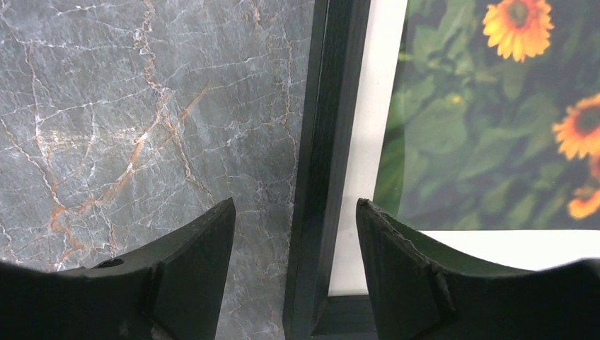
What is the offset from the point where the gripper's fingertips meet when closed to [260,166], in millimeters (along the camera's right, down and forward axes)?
(-19, -19, 16)

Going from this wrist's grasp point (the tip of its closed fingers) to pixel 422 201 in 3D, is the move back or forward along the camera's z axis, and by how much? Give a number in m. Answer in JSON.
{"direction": "forward", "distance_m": 0.037}

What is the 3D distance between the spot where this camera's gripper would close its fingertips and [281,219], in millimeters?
32

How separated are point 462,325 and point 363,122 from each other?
0.395 ft

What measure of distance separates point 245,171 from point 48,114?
9.4 centimetres

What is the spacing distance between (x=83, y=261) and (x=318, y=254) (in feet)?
0.41

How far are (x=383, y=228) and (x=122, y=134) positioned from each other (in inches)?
5.06

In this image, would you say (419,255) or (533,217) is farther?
(533,217)

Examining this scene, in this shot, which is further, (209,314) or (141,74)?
(141,74)

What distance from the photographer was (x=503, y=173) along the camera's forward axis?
0.624 ft

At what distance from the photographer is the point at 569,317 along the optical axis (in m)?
0.04

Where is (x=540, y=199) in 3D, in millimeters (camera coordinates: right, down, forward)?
(161, 19, 202)

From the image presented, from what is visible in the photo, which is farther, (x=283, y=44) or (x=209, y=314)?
(x=283, y=44)

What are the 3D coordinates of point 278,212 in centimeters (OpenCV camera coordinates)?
(-1.2, 2.4, 17.6)

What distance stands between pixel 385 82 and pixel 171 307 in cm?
14.1

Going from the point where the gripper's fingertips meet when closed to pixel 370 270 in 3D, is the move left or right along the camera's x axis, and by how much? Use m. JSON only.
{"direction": "right", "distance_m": 0.030}

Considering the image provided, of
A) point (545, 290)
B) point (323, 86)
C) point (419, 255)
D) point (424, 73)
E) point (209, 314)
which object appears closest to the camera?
point (545, 290)

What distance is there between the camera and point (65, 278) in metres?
0.04

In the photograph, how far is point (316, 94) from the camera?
145 millimetres

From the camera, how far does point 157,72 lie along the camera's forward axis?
5.63 inches

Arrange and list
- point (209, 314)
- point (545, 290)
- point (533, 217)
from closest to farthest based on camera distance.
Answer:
point (545, 290) → point (209, 314) → point (533, 217)

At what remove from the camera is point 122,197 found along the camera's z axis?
0.513 ft

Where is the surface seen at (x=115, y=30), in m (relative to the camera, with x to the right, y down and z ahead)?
(-0.081, -0.063, 0.135)

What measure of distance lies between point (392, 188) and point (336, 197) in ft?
0.12

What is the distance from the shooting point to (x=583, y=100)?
0.19 meters

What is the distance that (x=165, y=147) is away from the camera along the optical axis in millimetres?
154

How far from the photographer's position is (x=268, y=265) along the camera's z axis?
18.5 cm
